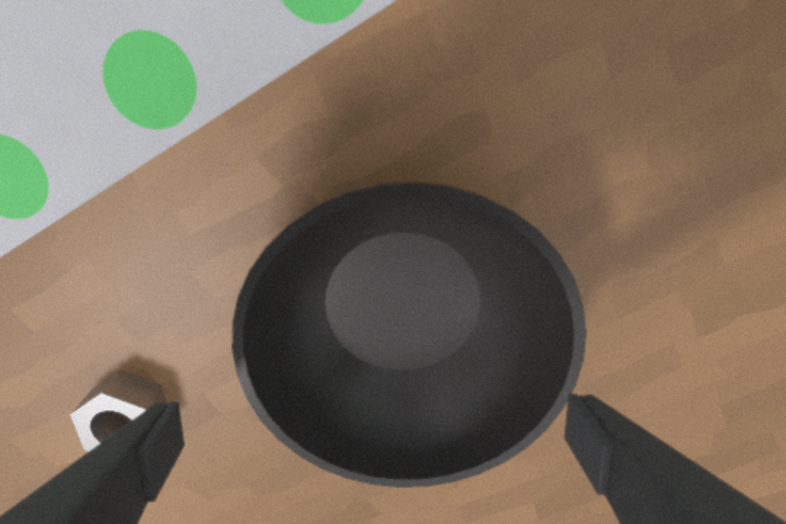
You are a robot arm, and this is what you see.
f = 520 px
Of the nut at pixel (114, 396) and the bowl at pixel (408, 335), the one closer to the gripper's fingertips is the bowl.
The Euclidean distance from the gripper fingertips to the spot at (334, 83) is 8.9 cm.
